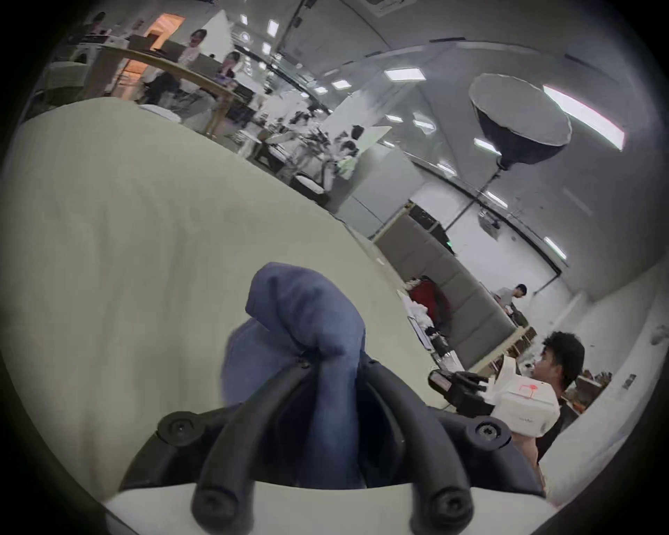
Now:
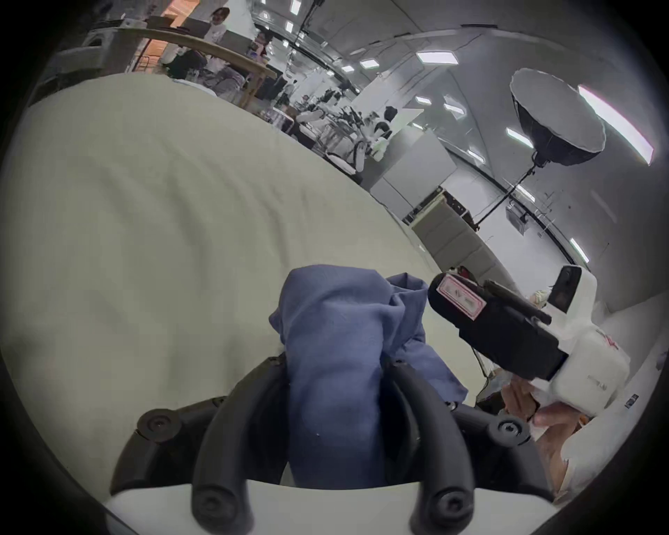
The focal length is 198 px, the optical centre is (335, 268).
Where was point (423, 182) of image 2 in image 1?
[391, 197]
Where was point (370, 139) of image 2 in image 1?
[337, 158]
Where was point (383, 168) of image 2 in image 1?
[351, 186]
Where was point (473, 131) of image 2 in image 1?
[443, 145]
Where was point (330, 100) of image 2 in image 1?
[299, 121]
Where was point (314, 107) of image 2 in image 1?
[284, 129]
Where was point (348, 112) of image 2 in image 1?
[316, 132]
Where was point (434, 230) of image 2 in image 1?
[396, 242]
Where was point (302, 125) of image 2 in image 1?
[272, 147]
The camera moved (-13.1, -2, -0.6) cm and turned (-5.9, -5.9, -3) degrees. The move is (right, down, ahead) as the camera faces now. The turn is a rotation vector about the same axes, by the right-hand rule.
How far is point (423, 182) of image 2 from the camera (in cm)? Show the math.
In image 1: (391, 197)
Lens distortion: too large to triangulate
Depth by eye ≈ 317.2 cm
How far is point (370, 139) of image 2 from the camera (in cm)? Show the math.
In image 1: (337, 158)
Lens distortion: too large to triangulate
Depth by eye ≈ 246.9 cm
